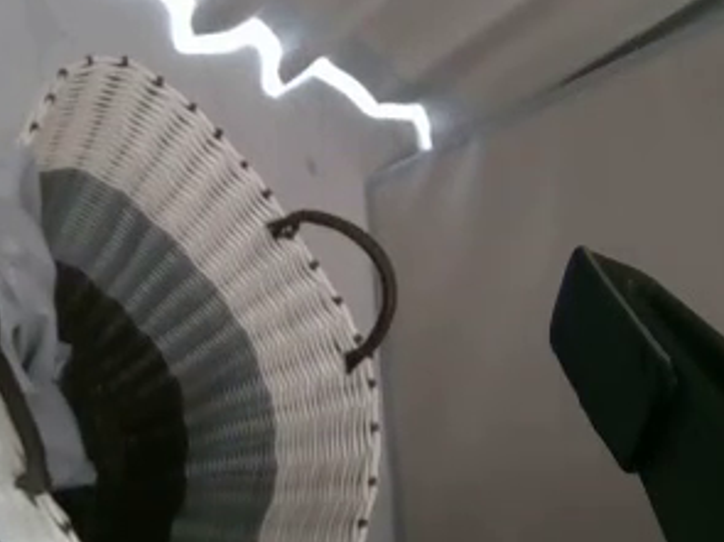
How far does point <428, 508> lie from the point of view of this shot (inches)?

About 50.2 inches

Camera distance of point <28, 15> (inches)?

About 44.5 inches

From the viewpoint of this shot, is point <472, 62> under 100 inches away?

Yes

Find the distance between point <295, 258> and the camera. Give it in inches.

About 28.7 inches

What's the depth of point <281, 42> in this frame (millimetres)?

About 1453 millimetres

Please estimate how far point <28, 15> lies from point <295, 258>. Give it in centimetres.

About 70.5 centimetres

